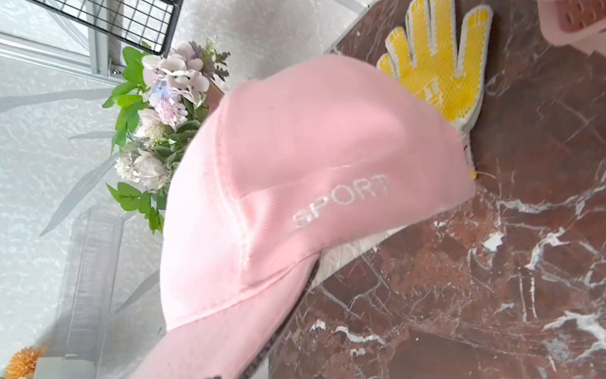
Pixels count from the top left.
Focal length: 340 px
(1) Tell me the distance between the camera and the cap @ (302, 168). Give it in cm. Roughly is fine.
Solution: 14 cm
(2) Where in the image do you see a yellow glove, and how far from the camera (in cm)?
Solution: (442, 54), 38 cm
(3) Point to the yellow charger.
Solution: There isn't a yellow charger in this view.
